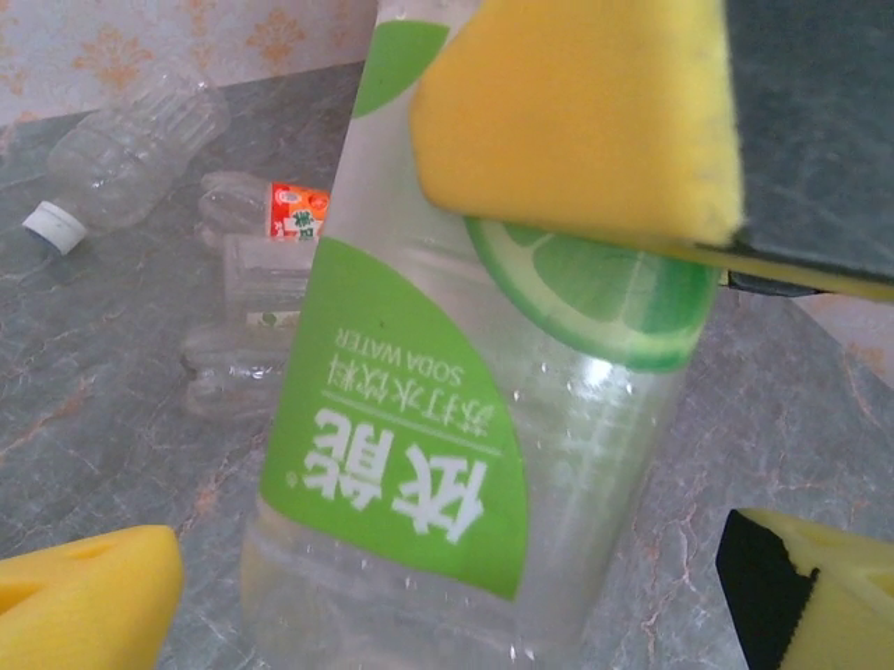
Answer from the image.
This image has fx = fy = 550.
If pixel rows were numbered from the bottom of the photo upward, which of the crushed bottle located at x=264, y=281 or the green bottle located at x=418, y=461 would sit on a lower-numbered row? the green bottle
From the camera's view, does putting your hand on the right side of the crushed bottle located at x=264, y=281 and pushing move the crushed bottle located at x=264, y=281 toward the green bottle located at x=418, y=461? no
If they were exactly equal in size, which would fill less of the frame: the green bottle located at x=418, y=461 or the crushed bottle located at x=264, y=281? the crushed bottle
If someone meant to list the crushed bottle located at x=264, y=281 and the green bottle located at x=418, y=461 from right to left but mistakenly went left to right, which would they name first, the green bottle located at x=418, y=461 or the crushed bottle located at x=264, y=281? the crushed bottle
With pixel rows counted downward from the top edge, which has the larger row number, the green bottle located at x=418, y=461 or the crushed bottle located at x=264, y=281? the green bottle
